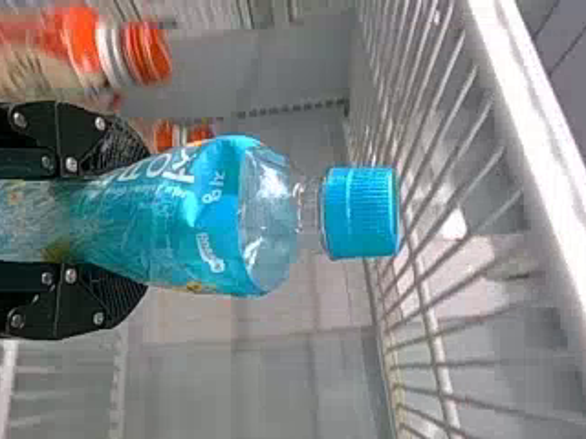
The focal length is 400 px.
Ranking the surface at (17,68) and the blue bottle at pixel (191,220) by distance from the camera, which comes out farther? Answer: I'd go with the surface at (17,68).
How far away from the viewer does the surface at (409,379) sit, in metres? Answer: 0.364 metres, roughly.
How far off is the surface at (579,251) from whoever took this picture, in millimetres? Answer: Around 100 millimetres.
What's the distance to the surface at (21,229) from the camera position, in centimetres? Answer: Approximately 14.2 centimetres.
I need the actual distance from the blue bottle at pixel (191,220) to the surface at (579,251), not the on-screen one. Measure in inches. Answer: ~3.9 inches
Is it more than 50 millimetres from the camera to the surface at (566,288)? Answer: Yes
